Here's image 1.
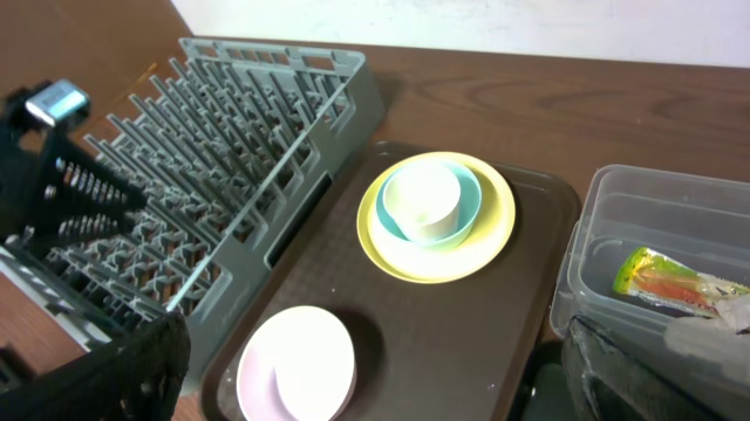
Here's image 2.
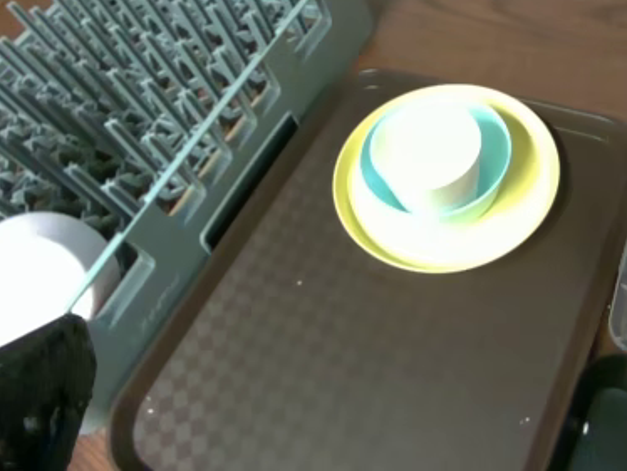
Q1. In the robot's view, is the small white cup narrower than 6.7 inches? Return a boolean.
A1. true

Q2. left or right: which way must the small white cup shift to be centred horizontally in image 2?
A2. left

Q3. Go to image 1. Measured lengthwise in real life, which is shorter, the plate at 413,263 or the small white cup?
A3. small white cup

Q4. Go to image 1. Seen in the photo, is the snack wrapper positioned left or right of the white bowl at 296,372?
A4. right

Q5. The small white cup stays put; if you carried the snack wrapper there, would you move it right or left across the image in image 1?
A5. left

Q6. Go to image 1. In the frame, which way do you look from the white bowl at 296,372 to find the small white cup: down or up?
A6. up

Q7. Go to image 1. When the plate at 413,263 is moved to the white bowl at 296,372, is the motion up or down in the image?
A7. down

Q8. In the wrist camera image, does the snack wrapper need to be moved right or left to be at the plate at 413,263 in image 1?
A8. left

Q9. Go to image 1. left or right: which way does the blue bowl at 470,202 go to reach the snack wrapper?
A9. right

